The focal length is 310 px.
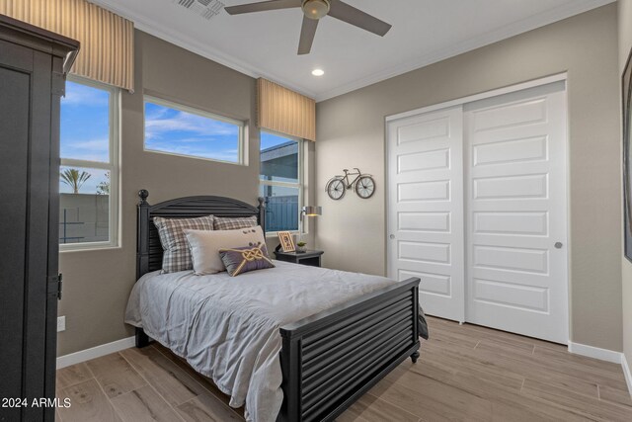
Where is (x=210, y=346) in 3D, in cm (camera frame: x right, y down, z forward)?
(-62, 80, 184)

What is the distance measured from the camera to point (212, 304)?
6.40 feet

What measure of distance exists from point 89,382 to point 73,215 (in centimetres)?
130

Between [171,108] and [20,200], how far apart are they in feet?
8.59

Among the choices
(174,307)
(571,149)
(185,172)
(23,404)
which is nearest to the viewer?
(23,404)

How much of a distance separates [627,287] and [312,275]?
7.45ft

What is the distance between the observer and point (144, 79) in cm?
292

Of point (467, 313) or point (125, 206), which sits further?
point (467, 313)

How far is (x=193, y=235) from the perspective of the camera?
2.77 meters

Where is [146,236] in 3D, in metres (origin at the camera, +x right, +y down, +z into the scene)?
(-1.56, 0.24, 2.88)

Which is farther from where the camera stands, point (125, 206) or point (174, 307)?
point (125, 206)

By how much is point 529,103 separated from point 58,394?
443 centimetres

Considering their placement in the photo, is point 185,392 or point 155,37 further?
point 155,37

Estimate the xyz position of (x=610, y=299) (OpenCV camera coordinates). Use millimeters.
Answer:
(2367, 714, 2514)

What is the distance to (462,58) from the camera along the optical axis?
336 cm

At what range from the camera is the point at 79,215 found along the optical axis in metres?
2.62

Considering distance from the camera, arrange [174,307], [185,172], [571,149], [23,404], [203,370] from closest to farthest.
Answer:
[23,404]
[203,370]
[174,307]
[571,149]
[185,172]

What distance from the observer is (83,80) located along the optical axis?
2633mm

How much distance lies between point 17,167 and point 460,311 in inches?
145

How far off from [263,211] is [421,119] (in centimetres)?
222

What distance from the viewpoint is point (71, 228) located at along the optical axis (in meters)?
2.57

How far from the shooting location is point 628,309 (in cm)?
217

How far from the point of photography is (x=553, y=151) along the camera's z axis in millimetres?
2855
